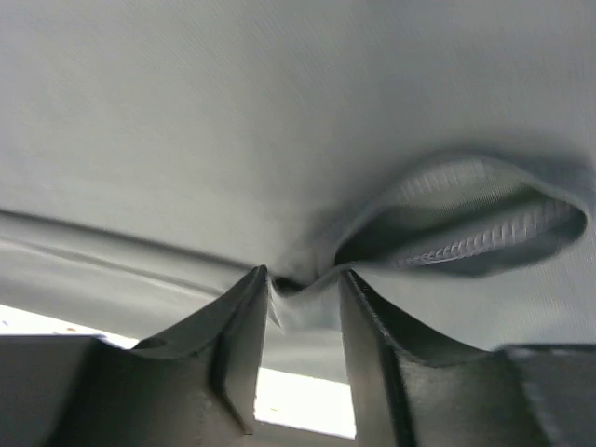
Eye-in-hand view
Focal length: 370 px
> How far laterally do the gripper fingers have to travel to be aligned with the grey cloth at (280, 140)? Reply in plain English.
8 millimeters left to line up with the grey cloth at (280, 140).
> What's the approach distance from the fingertips to the grey cloth at (280, 140)? Tell me briefly.
Around 33 millimeters forward.
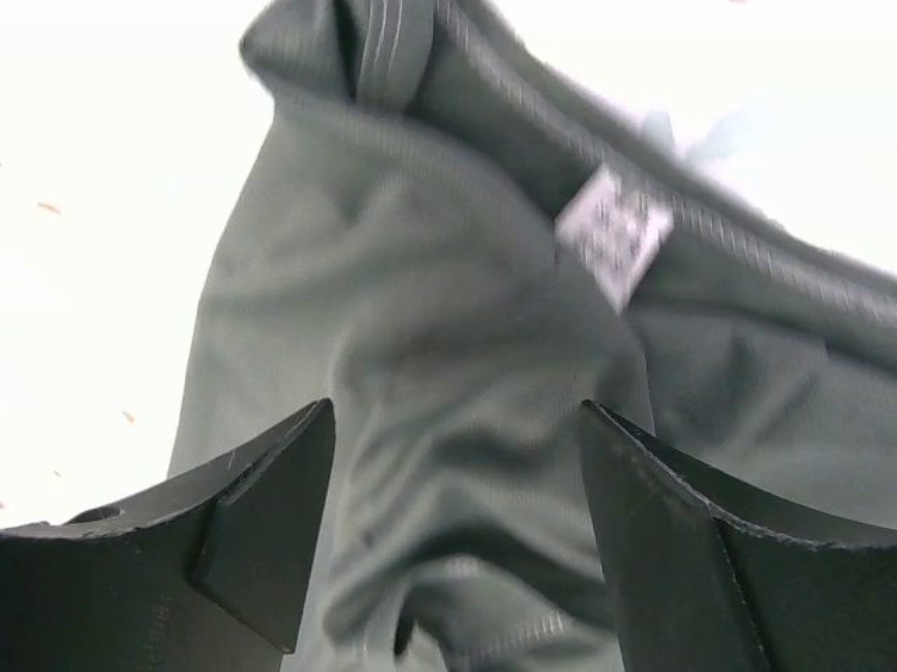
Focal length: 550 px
> How far laterally do the gripper fingers have to travel to be aligned with the white neck label? Reply in plain English.
38 millimeters right to line up with the white neck label.
> What's the approach distance from the fingertips to the white neck label? Tell me briefly.
Around 23 millimeters forward.
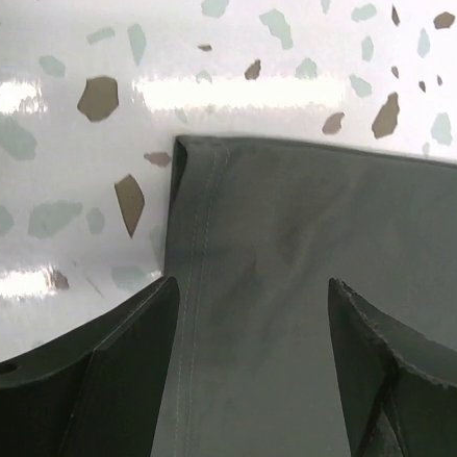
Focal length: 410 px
> How far laterally do the gripper fingers have to travel to be aligned with the grey cloth at (402, 236)? Reply in plain English.
83 millimeters right to line up with the grey cloth at (402, 236).
> What's the approach distance from the fingertips to the grey cloth at (402, 236)? Tell me briefly.
Around 69 millimeters forward.
